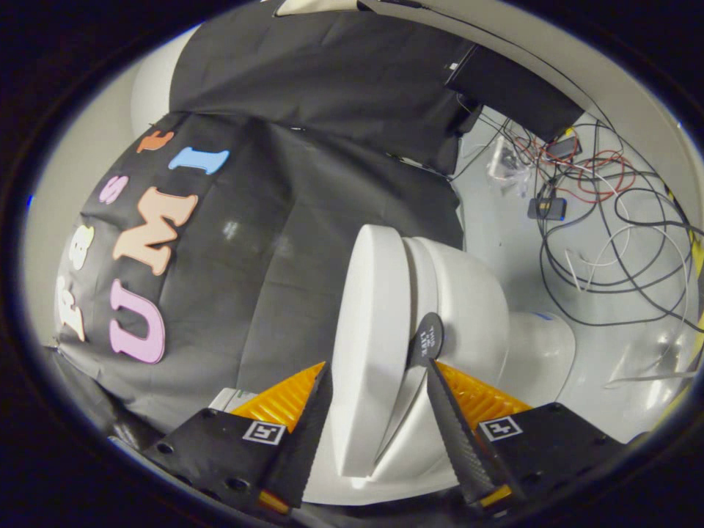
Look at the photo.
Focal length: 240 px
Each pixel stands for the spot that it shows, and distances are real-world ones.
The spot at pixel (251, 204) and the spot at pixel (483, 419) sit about 95.1 centimetres from each other.
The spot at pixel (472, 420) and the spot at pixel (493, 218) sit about 76.6 centimetres from each other.
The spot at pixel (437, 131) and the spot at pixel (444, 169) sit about 23.1 centimetres from each other.
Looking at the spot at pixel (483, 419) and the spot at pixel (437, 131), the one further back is the spot at pixel (437, 131).
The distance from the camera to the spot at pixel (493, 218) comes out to 67.1 centimetres.
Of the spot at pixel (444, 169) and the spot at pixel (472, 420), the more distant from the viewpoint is the spot at pixel (444, 169).
